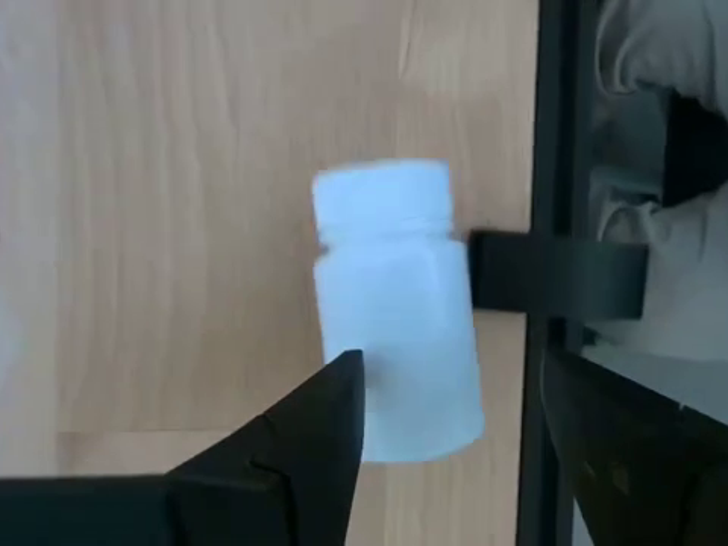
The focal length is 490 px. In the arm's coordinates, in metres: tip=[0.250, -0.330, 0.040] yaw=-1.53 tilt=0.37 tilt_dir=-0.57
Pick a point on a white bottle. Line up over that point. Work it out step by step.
White bottle: at (392, 267)
Where the gripper would land: (442, 357)
Gap right in the image ≈ -0.012 m
Gap up in the image ≈ 0.022 m
Image right, in the arm's axes = (cos(yaw), sin(yaw)) = (cos(-1.53), sin(-1.53)) = (0.041, -0.999)
Image up, in the arm's axes = (-sin(yaw), cos(yaw)) = (0.999, 0.041)
Move = gap right × image right + gap up × image up = -0.012 × (0.041, -0.999) + 0.022 × (0.999, 0.041) = (0.021, 0.013) m
Target = tip + move = (0.250, -0.330) + (0.021, 0.013) = (0.271, -0.317) m
Length of the move = √(0.021² + 0.013²) = 0.025 m
Already lined up (within 0.02 m)? 0.025 ≥ 0.02, so no
